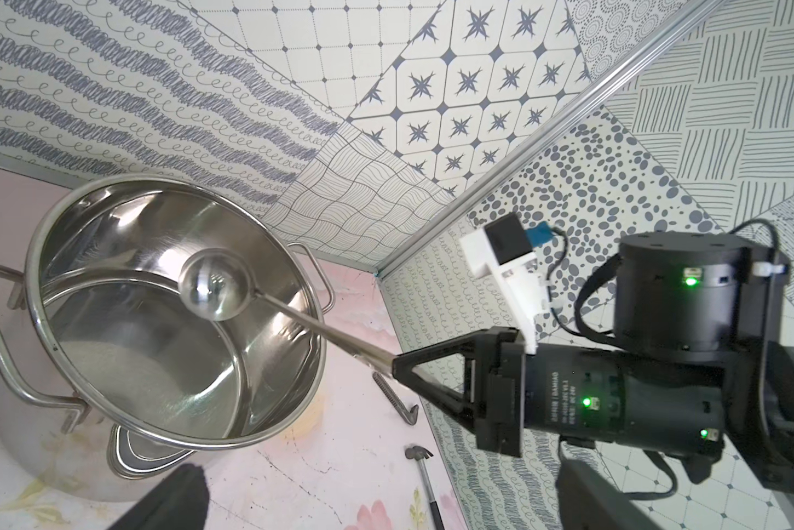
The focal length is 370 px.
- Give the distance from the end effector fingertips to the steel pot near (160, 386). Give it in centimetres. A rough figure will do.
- 43 centimeters
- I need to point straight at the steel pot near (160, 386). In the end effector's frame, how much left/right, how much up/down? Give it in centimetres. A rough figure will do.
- left: 26 centimeters; down: 22 centimeters
